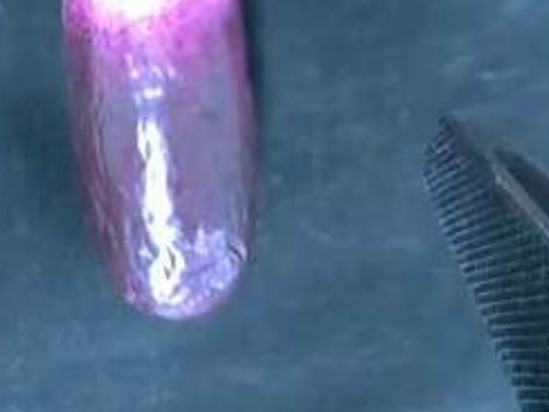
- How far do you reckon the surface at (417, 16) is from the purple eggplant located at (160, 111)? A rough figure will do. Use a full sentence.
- The surface at (417, 16) and the purple eggplant located at (160, 111) are 8 centimeters apart.
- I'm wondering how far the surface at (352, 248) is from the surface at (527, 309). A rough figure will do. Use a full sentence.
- The surface at (527, 309) and the surface at (352, 248) sit about 14 centimeters from each other.
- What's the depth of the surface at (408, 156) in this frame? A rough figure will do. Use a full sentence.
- The surface at (408, 156) has a depth from the camera of 23 centimeters.
